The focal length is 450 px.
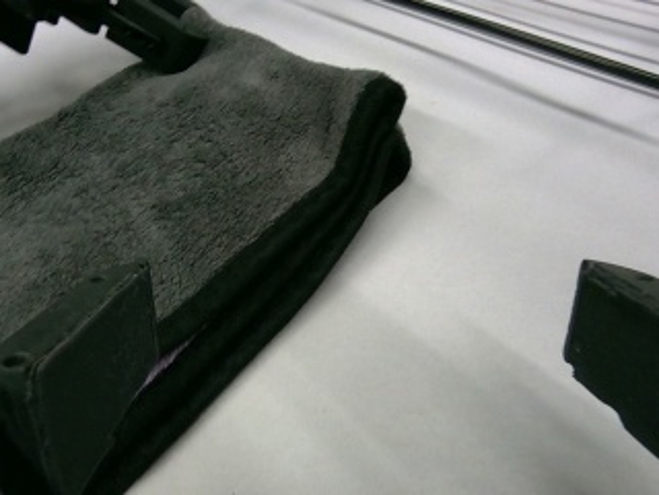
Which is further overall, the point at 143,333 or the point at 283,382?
the point at 283,382

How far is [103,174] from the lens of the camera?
6.86 inches

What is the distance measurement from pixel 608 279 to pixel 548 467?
0.185 feet

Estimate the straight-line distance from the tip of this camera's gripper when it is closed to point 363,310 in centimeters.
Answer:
3.3

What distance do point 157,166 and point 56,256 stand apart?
0.158ft

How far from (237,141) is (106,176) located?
55mm

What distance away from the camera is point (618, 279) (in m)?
0.08

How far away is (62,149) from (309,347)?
0.14 meters

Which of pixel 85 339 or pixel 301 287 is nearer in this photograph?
pixel 85 339

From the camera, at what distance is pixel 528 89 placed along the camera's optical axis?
0.18 metres

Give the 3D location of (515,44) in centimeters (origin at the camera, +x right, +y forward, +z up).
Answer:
(8.2, 19.9, 9.0)

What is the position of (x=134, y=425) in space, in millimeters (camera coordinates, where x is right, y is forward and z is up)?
(-56, 127, -51)

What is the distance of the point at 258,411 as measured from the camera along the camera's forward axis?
0.13 m

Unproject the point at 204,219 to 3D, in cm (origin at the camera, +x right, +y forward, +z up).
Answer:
(-4.2, 15.0, 0.9)

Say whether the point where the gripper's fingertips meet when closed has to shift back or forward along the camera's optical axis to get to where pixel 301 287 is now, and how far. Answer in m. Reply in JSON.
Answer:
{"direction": "forward", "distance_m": 0.034}

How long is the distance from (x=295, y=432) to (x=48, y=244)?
11.2 cm

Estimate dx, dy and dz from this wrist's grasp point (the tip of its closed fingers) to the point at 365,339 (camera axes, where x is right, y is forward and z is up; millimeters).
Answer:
(5, 25, -22)

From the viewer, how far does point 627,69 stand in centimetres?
17.4

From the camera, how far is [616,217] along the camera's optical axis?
0.14 meters

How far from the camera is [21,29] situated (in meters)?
0.17

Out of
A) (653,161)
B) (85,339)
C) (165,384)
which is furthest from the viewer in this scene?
(653,161)

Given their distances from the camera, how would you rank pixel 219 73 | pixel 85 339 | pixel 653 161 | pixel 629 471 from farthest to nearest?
1. pixel 219 73
2. pixel 653 161
3. pixel 629 471
4. pixel 85 339

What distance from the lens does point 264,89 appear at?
0.18 meters

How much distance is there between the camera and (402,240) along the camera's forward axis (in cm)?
15.4

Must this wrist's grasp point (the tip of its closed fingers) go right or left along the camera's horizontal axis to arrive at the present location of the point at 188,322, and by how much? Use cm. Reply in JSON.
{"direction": "left", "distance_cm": 4.8}

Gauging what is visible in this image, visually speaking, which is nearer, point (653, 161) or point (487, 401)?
point (487, 401)

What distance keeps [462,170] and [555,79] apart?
2.37 inches
